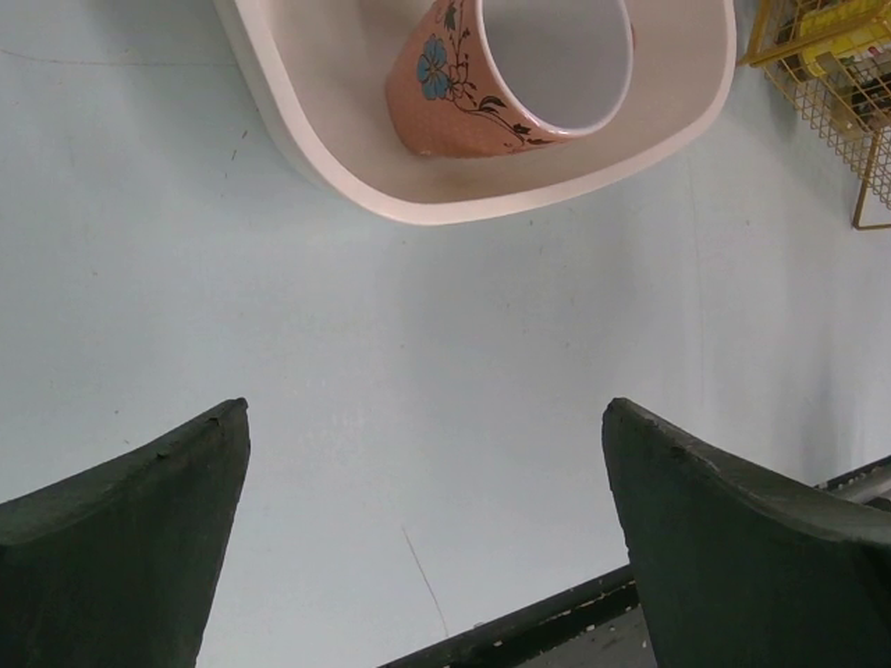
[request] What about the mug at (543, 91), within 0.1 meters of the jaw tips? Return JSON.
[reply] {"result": false}
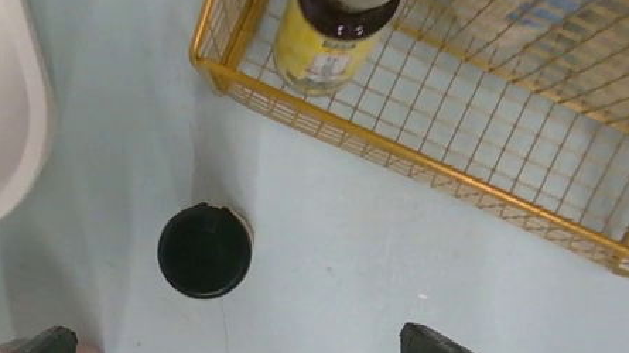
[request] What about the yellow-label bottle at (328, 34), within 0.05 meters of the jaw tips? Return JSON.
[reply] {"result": false}
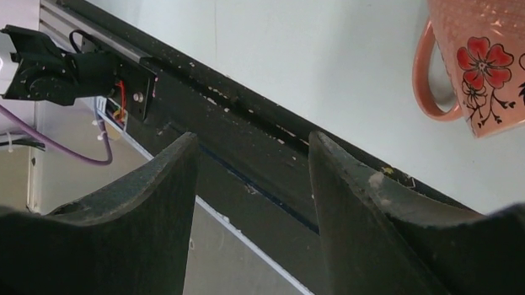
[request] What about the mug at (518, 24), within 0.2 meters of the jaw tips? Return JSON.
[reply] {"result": true}
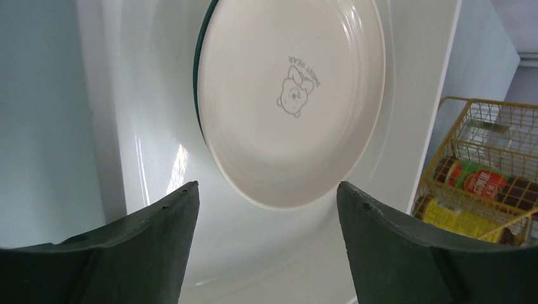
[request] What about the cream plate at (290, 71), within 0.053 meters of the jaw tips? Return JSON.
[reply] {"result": false}
